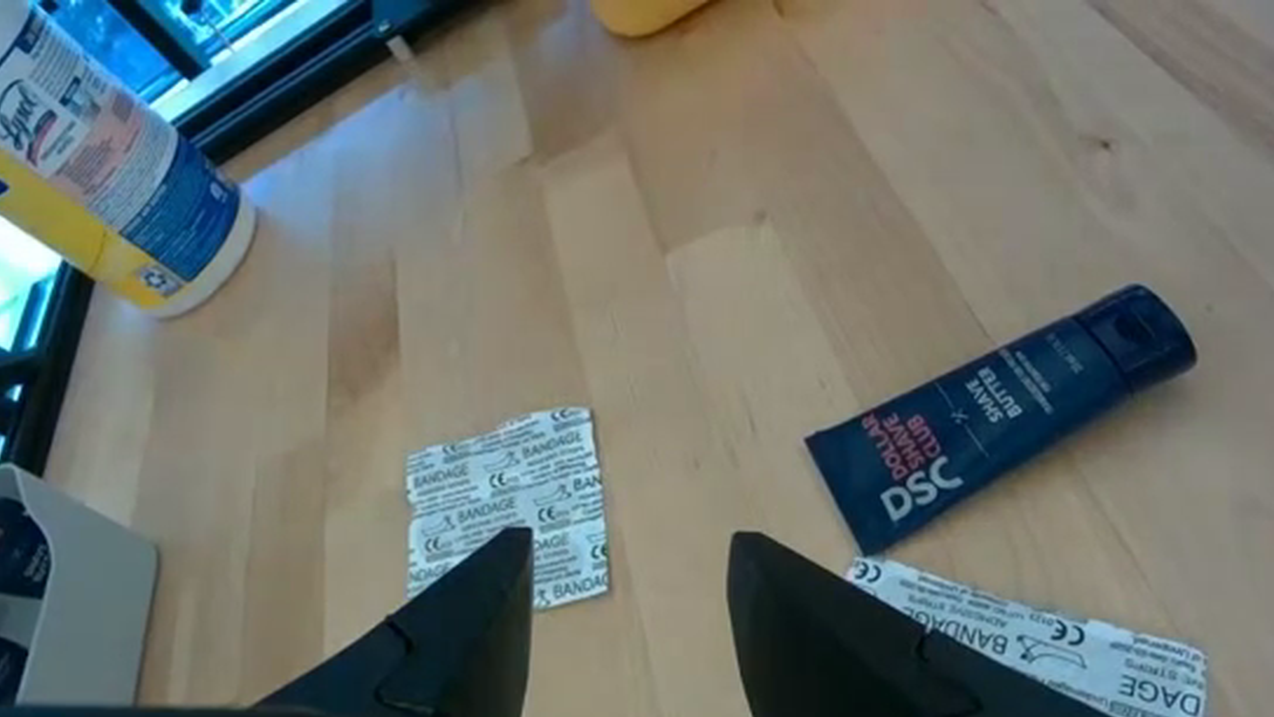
[request] width of the dark tube marked dsc?
[reply] From the image, the width of the dark tube marked dsc is estimated at 3.3 centimetres.
[request] If you measured from the camera, would the silvery packet or the dark tube marked dsc be closer?
[reply] Weighing the silvery packet against the dark tube marked dsc for camera distance, the nearer is the dark tube marked dsc.
[request] Tell me the distance between the silvery packet @ (x=509, y=497) and the dark tube marked dsc @ (x=998, y=422).
[reply] The estimated distance from the dark tube marked dsc to the silvery packet is 17.7 centimetres.
